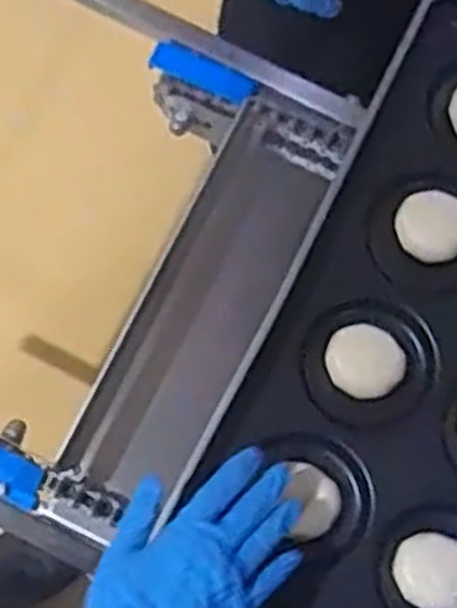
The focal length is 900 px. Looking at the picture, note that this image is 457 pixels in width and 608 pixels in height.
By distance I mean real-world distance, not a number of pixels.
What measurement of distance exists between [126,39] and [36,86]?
16.8cm

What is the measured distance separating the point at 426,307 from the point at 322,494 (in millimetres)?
168

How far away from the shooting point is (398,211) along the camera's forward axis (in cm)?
71.6

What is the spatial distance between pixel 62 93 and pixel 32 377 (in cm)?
47.1

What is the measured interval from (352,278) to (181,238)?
13.8 cm

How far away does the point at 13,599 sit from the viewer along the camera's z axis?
4.144 feet

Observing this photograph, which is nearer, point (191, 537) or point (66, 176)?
point (191, 537)

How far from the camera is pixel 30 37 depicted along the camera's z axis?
1.522 meters

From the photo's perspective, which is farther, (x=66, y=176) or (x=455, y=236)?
(x=66, y=176)

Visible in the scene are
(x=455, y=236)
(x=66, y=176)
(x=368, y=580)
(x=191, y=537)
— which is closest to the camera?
(x=191, y=537)

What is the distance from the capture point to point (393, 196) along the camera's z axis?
0.720 m

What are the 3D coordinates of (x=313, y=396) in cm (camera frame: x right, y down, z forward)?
(6.4, 7.0, 68.0)

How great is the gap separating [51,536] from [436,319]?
0.341 m

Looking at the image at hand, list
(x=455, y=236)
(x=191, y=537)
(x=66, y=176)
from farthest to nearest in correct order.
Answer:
(x=66, y=176)
(x=455, y=236)
(x=191, y=537)

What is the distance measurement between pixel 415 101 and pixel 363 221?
0.104m

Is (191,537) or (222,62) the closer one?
(191,537)

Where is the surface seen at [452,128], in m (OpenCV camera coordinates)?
(0.175, -0.135, 0.733)

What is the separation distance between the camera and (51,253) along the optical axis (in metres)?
1.453

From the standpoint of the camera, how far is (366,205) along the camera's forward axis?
2.350 ft

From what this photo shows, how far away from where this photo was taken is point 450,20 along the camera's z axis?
742mm

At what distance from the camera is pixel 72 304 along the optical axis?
142.8 centimetres

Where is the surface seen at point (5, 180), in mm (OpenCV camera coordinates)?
(-360, -196, 1482)

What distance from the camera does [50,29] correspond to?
1516 mm
